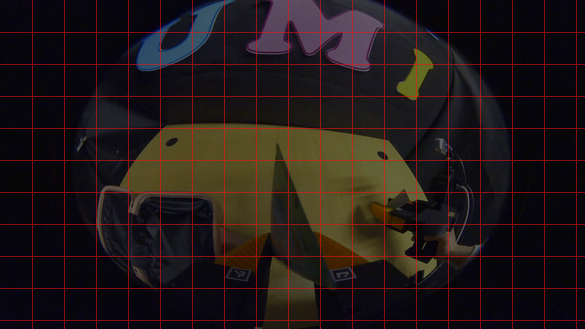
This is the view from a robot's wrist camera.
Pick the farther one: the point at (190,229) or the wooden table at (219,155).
wooden table at (219,155)
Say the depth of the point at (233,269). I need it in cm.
6.4
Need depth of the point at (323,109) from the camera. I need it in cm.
44.7
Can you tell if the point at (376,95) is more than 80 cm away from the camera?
No
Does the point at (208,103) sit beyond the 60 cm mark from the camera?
No
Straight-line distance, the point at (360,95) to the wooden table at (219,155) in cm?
50.3
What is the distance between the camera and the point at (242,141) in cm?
46.9
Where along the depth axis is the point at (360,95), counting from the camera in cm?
38.3
